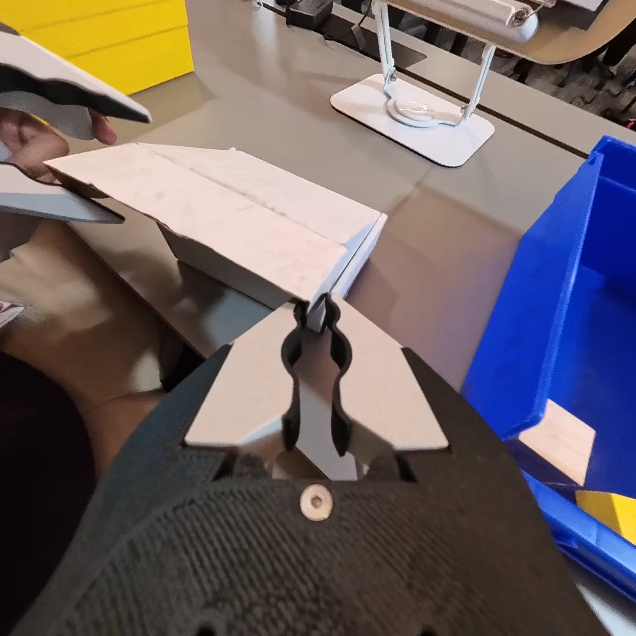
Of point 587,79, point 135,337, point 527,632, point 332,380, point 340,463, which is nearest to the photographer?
point 527,632

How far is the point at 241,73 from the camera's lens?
42.5 cm

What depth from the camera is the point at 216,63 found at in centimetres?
43.2

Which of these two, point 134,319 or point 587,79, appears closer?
point 134,319

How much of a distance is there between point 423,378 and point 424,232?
26.0cm

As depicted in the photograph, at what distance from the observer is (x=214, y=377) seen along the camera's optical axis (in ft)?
0.267

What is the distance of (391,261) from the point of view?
0.274 m

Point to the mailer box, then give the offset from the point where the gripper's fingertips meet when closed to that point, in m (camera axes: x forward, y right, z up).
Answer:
(240, 220), offset (-0.013, -0.040, 0.037)

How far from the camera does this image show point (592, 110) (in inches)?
86.97

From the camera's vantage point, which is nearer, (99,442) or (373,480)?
(373,480)

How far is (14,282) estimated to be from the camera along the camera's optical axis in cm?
29.1

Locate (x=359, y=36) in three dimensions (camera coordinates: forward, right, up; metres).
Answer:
(0.484, 0.075, 0.511)

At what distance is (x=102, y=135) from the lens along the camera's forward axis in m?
0.191

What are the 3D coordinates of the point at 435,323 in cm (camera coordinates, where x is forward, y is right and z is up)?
(24.4, 10.7, -0.5)

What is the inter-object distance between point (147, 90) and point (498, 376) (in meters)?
0.540

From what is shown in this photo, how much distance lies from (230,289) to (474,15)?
1.101 feet

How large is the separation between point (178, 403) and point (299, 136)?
393 mm

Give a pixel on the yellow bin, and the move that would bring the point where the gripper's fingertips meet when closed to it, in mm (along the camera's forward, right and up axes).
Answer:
(113, 44), offset (164, -242, 309)

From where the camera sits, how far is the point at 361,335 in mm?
100

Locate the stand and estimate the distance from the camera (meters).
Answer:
(416,106), 0.408 meters
